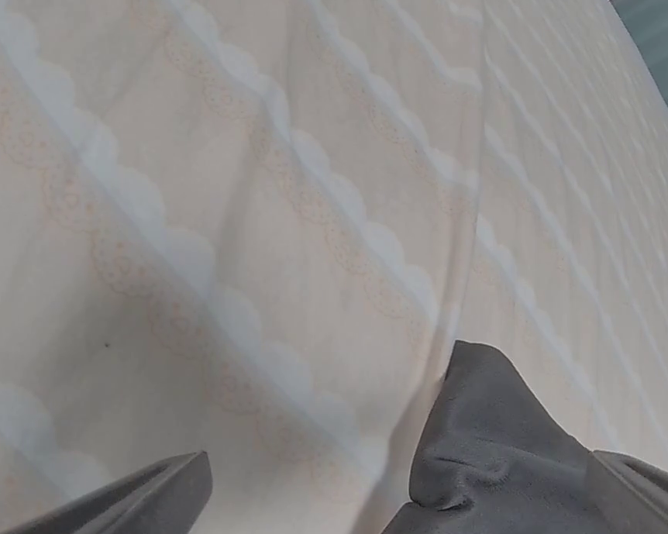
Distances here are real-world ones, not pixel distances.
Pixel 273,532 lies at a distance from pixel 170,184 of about 133 mm.
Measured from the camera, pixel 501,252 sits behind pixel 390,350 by 60 mm.
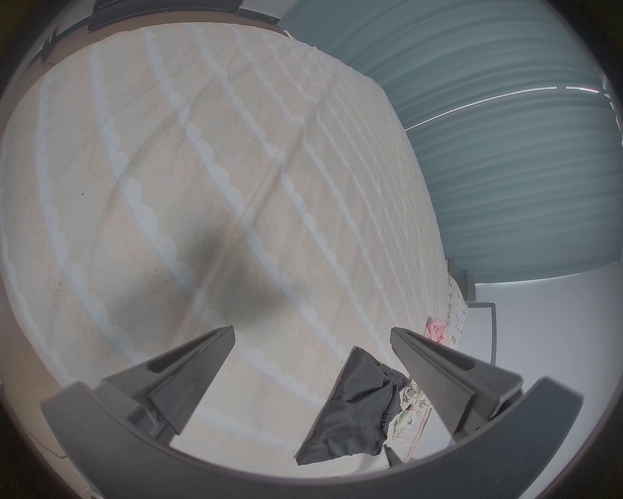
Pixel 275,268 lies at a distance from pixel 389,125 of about 769 mm.
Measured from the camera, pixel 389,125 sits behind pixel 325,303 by 358 mm.
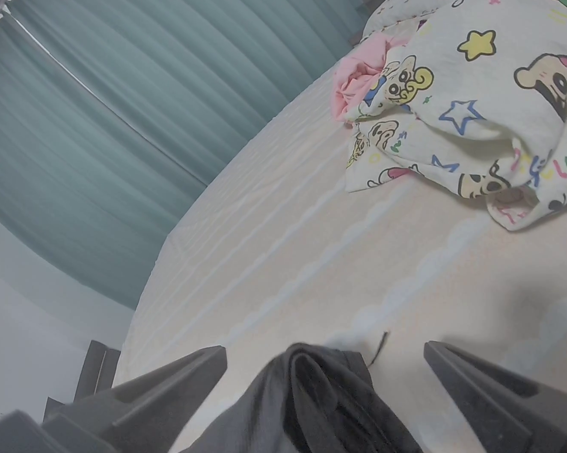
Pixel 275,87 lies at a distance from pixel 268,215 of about 1233 mm.
